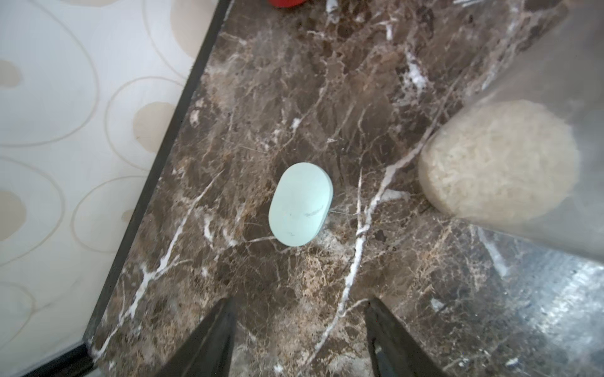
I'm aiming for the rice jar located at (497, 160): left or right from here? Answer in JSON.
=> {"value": "right"}
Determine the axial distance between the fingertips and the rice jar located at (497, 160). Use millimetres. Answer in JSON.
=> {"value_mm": 39}
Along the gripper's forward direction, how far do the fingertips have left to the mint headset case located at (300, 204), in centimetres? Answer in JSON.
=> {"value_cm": 6.8}
